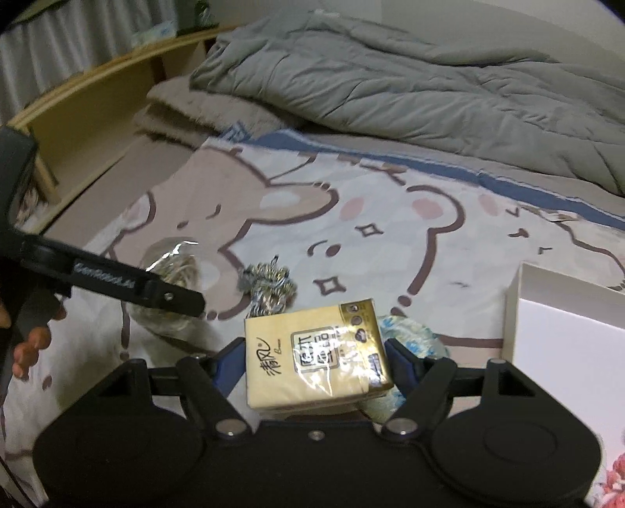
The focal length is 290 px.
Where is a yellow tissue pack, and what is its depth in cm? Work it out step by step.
Location: (324, 357)
Opposite edges: (246, 369), (383, 347)
Size in pixels = √((383 - 246)² + (369 - 347)²) = 139 px
Actual size ≈ 6.0 cm
Distance from the camera = focal length × actual size / size in pixels = 290 × 6.0 / 139 = 12.5 cm
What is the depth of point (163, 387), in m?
0.080
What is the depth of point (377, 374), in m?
0.114
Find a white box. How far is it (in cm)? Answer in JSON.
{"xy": [563, 325], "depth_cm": 23.5}
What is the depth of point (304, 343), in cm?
12.5
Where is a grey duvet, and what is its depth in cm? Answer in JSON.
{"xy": [515, 106], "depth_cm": 47.8}
